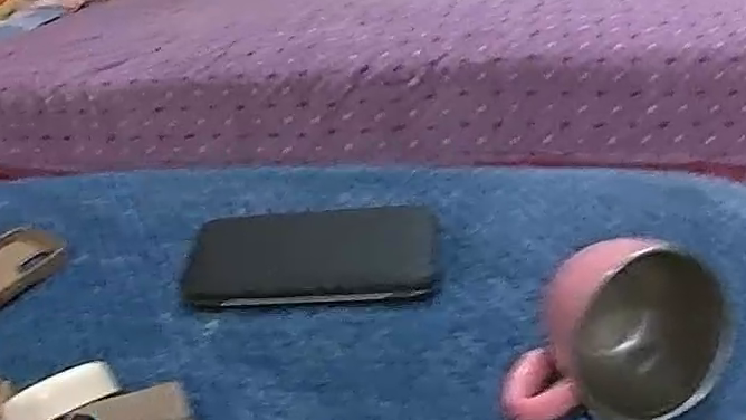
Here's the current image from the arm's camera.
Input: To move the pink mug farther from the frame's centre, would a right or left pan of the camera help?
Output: Left
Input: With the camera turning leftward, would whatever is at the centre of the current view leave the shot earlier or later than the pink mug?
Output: Later
